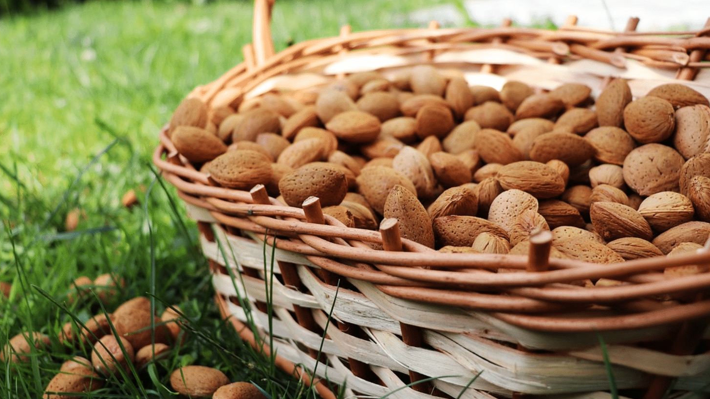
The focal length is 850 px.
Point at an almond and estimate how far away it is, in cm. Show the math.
Position in the image: (462, 229)
Endpoints: (433, 230), (504, 230)
Apparent span = 504 - 433 = 71 px
Physical span: about 3.1 cm
Distance = focal length * physical span / apparent span = 850 * 3.1 / 71 = 37.1 cm
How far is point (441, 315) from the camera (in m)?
0.31
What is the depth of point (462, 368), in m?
0.32
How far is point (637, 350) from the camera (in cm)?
28.7
